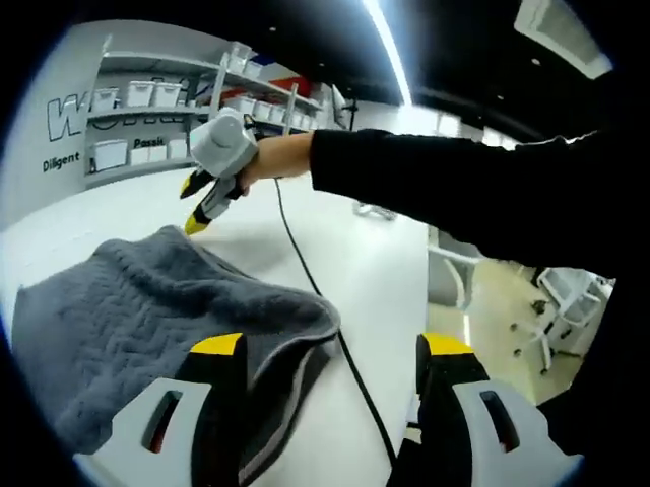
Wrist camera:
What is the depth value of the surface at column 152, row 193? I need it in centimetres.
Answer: Looks like 48 cm.
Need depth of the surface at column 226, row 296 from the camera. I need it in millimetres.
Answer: The depth is 173 mm.
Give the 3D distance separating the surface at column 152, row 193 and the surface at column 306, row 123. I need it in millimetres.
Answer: Approximately 3856 mm.
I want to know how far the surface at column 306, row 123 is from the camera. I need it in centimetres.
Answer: Close to 368 cm.
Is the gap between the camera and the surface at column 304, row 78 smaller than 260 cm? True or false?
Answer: False.
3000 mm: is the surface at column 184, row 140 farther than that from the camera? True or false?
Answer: False.
